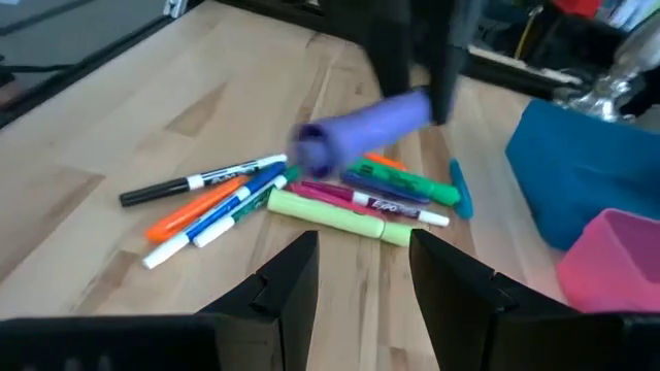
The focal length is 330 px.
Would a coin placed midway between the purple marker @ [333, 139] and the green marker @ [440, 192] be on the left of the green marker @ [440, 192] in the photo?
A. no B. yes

B

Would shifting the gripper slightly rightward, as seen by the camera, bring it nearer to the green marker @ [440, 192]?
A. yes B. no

A

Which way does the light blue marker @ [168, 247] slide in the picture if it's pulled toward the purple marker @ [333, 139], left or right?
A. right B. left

A

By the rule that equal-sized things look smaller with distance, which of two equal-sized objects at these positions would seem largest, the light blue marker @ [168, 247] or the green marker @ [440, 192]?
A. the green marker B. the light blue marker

B

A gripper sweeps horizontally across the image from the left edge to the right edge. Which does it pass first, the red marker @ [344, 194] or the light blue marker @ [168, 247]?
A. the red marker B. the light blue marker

B

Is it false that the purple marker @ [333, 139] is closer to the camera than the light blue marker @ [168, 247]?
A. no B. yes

A

